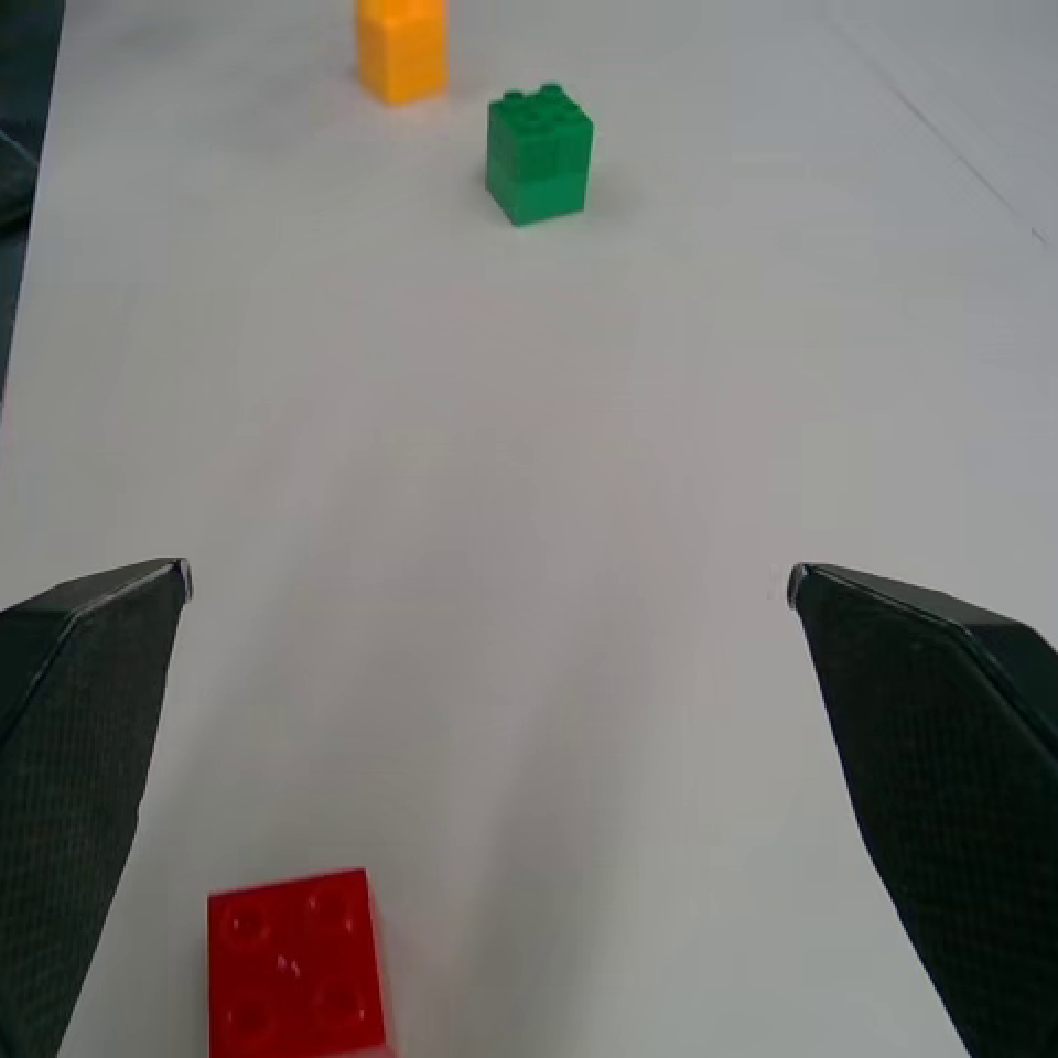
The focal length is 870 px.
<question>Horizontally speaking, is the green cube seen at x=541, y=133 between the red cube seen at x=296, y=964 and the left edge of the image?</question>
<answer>No.</answer>
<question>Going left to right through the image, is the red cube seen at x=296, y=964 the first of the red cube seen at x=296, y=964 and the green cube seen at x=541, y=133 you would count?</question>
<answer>Yes.</answer>
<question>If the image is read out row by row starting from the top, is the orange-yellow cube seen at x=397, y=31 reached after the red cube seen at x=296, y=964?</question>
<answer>No.</answer>
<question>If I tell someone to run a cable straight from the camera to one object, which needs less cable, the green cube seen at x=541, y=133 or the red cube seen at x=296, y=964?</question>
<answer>The red cube.</answer>
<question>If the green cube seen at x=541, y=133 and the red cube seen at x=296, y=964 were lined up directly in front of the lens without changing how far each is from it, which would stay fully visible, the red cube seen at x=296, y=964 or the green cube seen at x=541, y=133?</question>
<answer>The red cube.</answer>
